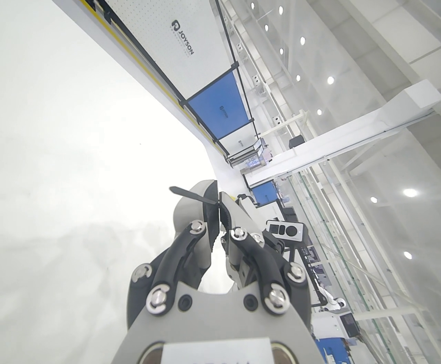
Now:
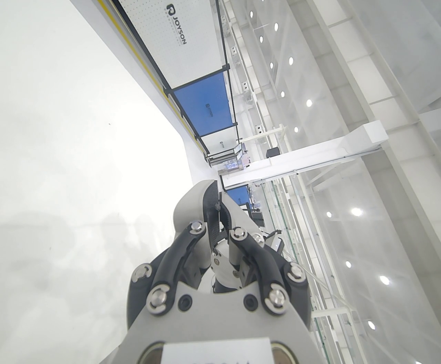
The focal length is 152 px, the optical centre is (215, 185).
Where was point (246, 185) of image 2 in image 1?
[272, 180]
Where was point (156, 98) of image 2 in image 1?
[173, 111]
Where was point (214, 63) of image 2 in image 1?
[222, 65]
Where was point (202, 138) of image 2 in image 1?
[220, 140]
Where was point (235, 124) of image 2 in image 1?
[251, 120]
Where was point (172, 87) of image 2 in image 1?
[186, 98]
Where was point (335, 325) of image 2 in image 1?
[401, 328]
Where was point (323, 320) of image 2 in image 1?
[384, 321]
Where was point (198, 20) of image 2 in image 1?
[202, 28]
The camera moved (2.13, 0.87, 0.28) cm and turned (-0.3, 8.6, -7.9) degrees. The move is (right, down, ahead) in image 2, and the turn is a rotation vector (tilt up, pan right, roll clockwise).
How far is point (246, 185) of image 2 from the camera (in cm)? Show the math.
In image 1: (272, 180)
Lens distortion: small
With the camera's turn undone = (272, 180) rotated by (0.3, -8.6, 7.9) degrees = (247, 185)
Disparity in x = 247 − 246 = 1 px, too small to triangulate
Estimated depth ≈ 403.9 cm
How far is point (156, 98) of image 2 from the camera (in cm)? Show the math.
In image 1: (173, 111)
Lens distortion: small
With the camera's turn undone = (173, 111) rotated by (0.3, -8.6, 7.9) degrees = (159, 99)
Disparity in x = 159 − 156 = 3 px, too small to triangulate
Estimated depth ≈ 169.8 cm
